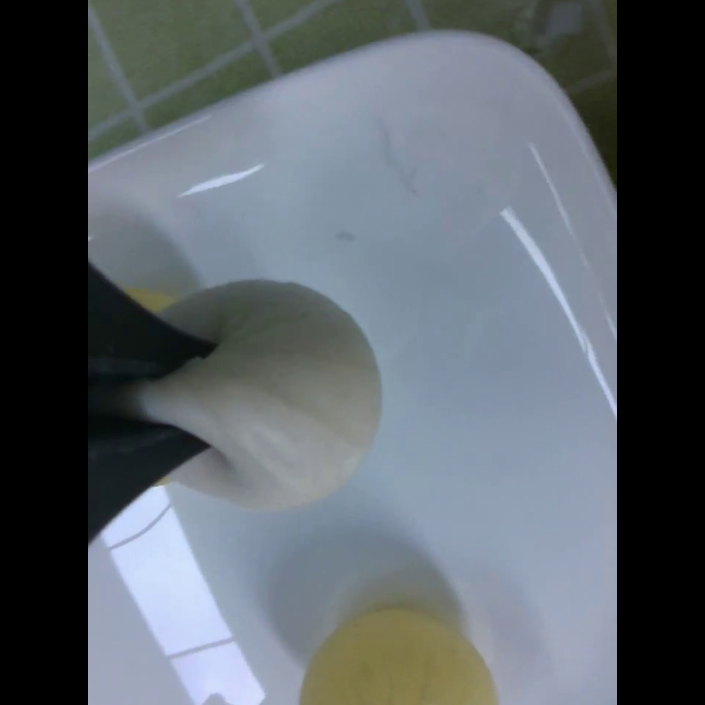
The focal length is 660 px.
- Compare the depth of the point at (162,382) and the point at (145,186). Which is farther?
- the point at (145,186)
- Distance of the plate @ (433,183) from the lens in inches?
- 6.9 inches
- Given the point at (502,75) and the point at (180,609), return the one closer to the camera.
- the point at (502,75)
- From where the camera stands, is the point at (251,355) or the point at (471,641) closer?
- the point at (251,355)
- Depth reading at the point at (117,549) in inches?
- 8.6 inches
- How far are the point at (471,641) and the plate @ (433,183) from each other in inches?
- 5.6 inches
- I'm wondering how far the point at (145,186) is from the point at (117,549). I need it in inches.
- 4.7 inches
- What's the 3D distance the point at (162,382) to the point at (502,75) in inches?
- 4.5 inches
